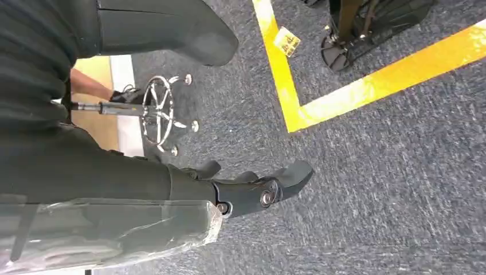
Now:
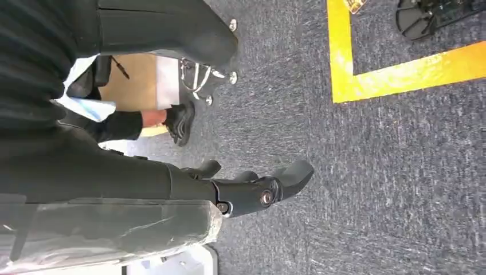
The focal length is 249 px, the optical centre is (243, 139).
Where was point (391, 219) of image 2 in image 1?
[361, 228]
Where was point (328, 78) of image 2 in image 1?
[280, 112]
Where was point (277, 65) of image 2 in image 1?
[233, 108]
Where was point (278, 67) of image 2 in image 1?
[235, 110]
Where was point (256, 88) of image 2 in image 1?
[218, 132]
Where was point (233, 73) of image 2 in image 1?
[194, 121]
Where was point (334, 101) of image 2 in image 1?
[289, 131]
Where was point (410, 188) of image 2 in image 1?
[369, 196]
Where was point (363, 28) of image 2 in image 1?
[299, 67]
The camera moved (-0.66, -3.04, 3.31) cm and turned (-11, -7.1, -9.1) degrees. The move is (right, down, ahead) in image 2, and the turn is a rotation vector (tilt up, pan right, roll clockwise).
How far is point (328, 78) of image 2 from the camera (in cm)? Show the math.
Same point in image 1: (280, 112)
Lens distortion: small
With the camera's turn undone = (280, 112) rotated by (11, 7.1, 9.1) degrees = (322, 70)
Parallax in y = 70 - 78 = -8 px, too small to triangulate
Depth by eye ~ 68.4 cm
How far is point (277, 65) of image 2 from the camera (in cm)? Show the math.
Same point in image 1: (233, 108)
Lens distortion: small
With the camera's turn undone = (233, 108) rotated by (11, 7.1, 9.1) degrees = (273, 59)
Parallax in y = 59 - 65 = -6 px, too small to triangulate
Depth by eye ~ 84.3 cm
